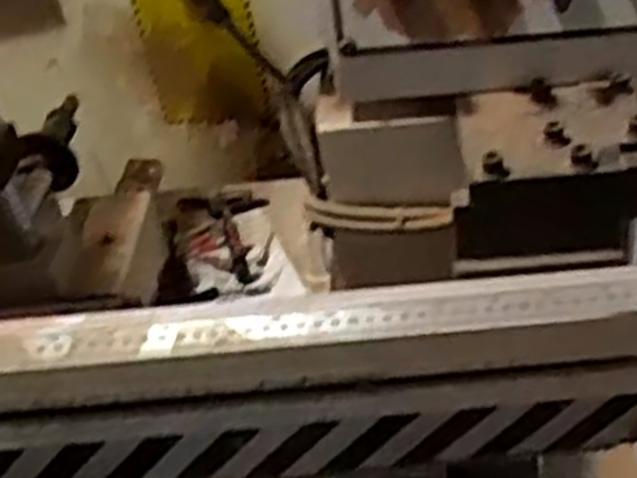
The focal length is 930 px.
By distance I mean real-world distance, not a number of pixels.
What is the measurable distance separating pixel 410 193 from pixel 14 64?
4.415ft

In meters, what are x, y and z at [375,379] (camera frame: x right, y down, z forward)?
(0.035, 0.084, 0.553)

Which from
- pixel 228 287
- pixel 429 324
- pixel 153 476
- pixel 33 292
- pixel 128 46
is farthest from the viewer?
pixel 128 46

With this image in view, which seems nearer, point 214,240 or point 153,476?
point 153,476

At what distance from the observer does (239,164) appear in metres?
2.019

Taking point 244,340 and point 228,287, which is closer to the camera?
point 244,340

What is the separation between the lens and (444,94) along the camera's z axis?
58.0 centimetres

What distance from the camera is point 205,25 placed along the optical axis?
173.0cm

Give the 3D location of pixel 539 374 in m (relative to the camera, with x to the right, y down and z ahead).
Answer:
(0.133, 0.082, 0.547)

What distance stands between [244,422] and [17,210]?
0.379m

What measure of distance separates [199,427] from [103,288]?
1.089 ft

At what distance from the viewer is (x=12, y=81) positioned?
5.935 ft

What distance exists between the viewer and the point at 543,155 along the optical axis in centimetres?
52.2

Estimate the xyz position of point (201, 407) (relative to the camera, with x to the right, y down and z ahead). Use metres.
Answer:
(-0.069, 0.101, 0.572)

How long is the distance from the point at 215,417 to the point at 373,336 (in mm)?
116

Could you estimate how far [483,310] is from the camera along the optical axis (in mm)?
528

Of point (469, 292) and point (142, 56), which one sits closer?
point (469, 292)

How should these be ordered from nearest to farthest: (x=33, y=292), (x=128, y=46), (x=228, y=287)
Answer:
(x=33, y=292) < (x=228, y=287) < (x=128, y=46)

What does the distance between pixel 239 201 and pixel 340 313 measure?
25.28 inches

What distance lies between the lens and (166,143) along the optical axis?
6.424 feet

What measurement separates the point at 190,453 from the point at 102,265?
34.0 cm

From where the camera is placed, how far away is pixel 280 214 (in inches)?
44.61

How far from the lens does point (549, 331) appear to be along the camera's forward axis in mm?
523
